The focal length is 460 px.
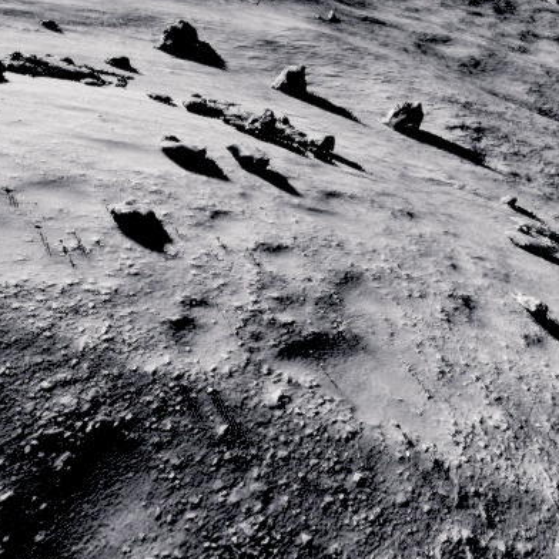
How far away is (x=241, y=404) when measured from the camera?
3.82m

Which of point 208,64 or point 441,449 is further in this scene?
point 208,64

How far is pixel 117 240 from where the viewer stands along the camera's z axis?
5.14m

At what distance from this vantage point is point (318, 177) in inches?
446

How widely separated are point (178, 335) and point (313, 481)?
5.26ft

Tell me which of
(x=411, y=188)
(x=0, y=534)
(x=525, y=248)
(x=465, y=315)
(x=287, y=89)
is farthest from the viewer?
(x=287, y=89)

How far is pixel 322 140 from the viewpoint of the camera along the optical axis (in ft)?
49.1

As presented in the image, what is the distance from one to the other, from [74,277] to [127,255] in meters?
0.71

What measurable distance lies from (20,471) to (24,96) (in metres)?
9.45

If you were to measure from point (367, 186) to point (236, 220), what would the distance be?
21.9ft

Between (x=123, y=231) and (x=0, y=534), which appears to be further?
(x=123, y=231)

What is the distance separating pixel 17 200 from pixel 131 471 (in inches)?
139

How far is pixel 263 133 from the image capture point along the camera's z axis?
15.0m

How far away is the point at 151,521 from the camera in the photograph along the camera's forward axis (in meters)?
3.10

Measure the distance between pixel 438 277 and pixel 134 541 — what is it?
6.13 m

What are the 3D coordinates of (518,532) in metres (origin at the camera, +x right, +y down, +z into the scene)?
(1.88, 1.95, 3.89)

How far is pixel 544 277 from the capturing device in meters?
9.78

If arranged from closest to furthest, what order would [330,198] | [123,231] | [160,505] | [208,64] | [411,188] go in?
[160,505] < [123,231] < [330,198] < [411,188] < [208,64]

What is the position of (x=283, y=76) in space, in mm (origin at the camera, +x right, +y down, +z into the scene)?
(261, -14877, 31530)

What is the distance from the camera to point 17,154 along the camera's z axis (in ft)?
20.8

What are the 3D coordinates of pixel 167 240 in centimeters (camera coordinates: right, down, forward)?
(-135, -50, 554)

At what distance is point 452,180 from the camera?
21.6m

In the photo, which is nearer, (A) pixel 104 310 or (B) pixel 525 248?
(A) pixel 104 310
